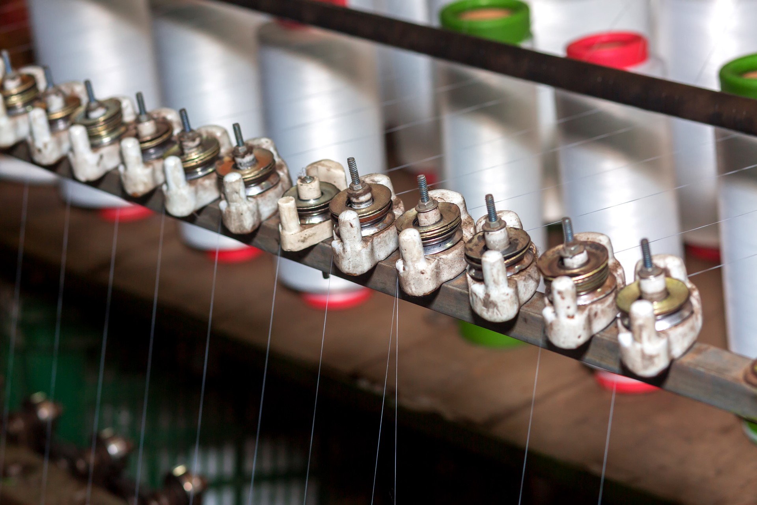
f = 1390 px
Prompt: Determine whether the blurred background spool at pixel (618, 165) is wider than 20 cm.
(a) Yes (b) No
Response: b

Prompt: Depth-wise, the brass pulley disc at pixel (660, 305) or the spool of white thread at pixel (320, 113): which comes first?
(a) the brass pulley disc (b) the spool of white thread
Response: a

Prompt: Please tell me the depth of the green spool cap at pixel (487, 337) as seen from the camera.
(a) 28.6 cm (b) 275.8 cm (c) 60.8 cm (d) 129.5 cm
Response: d

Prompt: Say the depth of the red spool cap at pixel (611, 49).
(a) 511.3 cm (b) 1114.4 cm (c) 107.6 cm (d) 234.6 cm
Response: c

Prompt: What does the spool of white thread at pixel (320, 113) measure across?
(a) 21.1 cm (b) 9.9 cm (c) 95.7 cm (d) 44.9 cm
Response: b

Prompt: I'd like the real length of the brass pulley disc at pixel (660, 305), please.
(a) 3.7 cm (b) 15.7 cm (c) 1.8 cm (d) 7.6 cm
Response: a

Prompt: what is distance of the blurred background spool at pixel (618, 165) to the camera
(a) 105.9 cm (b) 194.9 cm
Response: a

